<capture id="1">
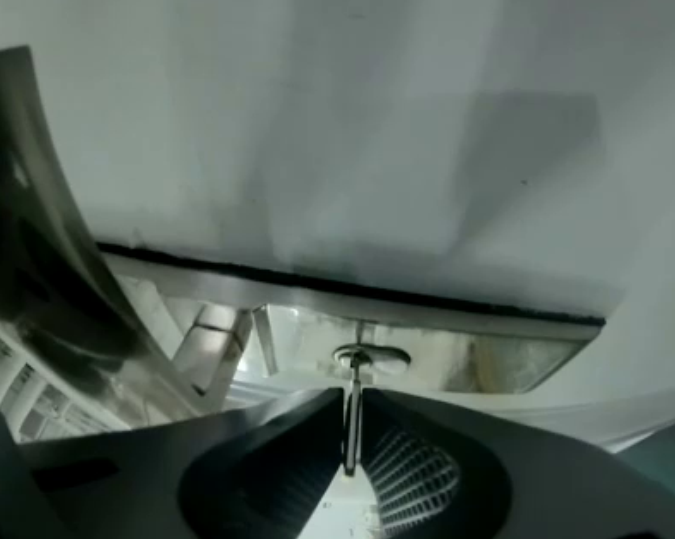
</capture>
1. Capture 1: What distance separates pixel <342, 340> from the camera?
116mm
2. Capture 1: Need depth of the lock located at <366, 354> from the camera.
119mm
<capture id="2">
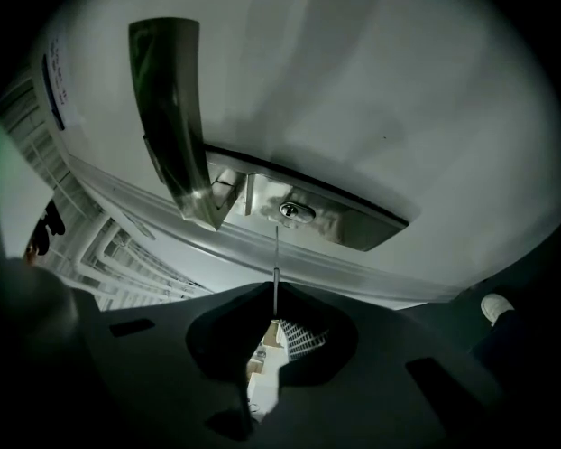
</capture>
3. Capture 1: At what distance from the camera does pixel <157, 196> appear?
93mm
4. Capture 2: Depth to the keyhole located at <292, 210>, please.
134mm
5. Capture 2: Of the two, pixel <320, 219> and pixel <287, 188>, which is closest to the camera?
pixel <287, 188>
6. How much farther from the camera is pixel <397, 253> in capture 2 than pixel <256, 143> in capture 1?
102mm
